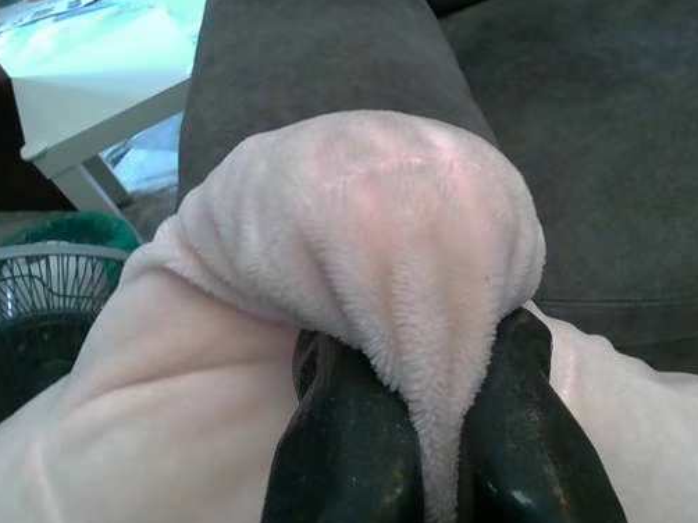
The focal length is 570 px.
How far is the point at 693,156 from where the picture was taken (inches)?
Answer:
19.2 inches
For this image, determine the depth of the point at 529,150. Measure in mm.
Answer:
537 millimetres
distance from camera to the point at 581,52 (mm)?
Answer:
606 millimetres
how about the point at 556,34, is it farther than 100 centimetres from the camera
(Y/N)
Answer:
N
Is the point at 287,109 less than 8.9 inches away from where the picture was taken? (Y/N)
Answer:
N
